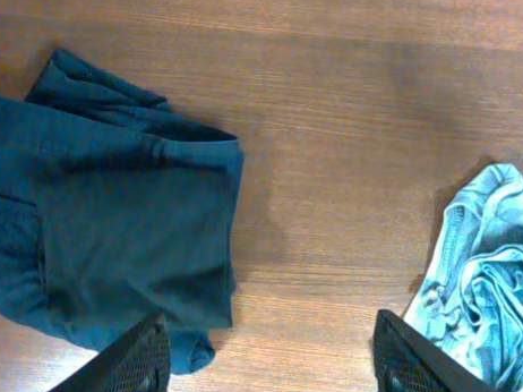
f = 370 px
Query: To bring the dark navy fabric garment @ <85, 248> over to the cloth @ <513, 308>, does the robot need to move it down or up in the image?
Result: down
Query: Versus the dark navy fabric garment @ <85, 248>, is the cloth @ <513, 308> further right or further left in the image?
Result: right
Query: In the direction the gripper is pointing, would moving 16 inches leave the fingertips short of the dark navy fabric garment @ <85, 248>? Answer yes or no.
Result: no
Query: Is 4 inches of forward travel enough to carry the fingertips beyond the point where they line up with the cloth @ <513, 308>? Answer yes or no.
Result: no
